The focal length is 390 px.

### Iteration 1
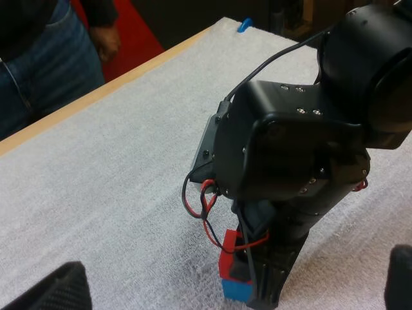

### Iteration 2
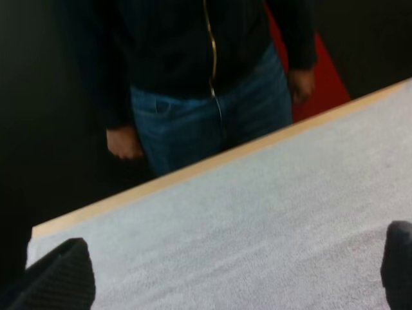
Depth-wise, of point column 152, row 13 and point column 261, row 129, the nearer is point column 152, row 13.
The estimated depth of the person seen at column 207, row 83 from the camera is 33.3 in.
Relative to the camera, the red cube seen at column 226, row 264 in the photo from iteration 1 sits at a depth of 14.2 in.
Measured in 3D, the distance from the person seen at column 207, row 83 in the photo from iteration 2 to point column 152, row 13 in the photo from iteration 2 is 7.3 in.
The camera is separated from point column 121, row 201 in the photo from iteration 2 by 31.8 in.
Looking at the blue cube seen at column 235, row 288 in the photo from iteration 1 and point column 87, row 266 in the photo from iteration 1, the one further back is point column 87, row 266 in the photo from iteration 1.
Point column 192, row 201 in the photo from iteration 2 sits 29.4 in from the camera.
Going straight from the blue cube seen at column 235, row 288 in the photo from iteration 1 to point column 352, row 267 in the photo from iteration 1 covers 5.5 in.
